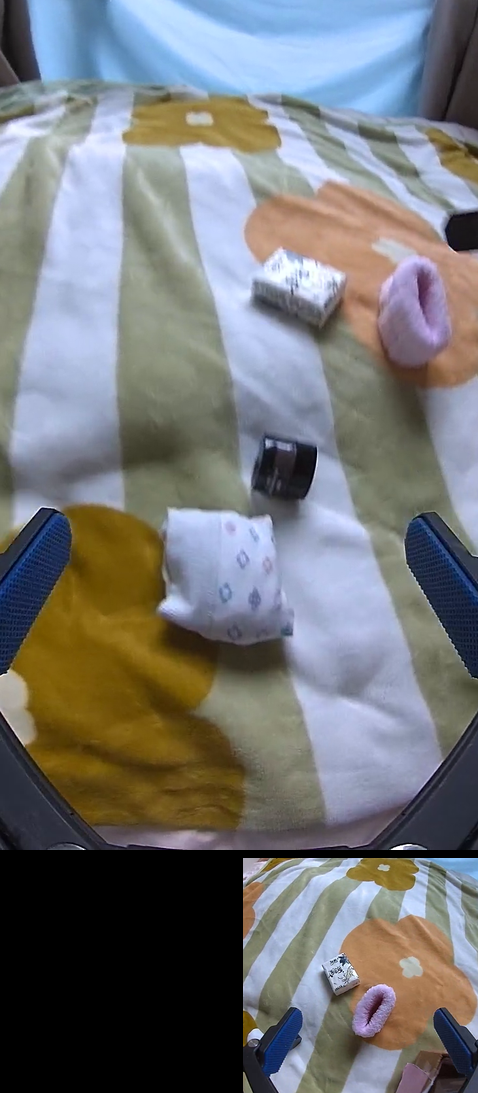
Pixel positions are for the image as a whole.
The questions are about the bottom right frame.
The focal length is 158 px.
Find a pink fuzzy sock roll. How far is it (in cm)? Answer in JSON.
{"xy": [373, 1010], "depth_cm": 21.1}
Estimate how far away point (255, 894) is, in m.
0.359
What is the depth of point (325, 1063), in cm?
21.7
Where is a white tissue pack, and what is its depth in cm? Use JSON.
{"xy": [341, 973], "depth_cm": 25.9}
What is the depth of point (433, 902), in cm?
40.4
